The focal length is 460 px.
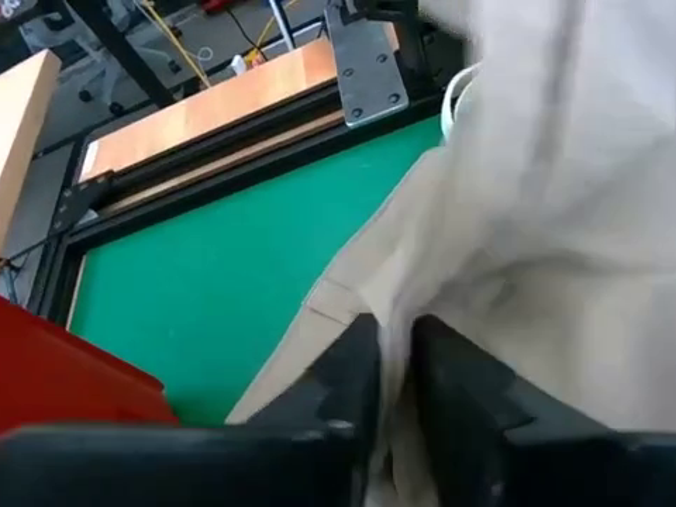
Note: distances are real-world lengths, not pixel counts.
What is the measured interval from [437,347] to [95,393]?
0.18 meters

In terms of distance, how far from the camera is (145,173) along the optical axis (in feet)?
1.36

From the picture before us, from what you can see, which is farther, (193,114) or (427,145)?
(193,114)

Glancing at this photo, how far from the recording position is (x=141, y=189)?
415mm

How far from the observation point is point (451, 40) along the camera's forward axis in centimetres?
30.9

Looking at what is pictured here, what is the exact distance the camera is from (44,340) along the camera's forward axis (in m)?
0.19

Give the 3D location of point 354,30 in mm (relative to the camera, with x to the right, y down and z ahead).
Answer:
(14, -194, 396)

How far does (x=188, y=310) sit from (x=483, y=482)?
0.978 ft

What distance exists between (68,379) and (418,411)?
0.16 metres

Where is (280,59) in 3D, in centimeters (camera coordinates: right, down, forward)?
(-5.7, -19.4, 45.8)

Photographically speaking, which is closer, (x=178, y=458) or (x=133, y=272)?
(x=178, y=458)

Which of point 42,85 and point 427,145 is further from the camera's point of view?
point 42,85

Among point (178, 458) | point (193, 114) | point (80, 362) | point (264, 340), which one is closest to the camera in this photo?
point (178, 458)

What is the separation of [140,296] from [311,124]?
0.20m

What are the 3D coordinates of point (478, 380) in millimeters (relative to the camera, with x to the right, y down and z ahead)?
(22, 20, 71)

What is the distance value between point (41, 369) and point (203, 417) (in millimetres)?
123

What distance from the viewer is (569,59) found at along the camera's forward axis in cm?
12.3

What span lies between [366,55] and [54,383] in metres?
0.32

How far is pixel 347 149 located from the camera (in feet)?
1.18

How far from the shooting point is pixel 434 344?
0.09 meters

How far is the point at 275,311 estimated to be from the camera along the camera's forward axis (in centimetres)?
30.3

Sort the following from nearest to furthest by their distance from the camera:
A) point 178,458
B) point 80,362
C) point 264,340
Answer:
1. point 178,458
2. point 80,362
3. point 264,340

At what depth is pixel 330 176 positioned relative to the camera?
13.83 inches
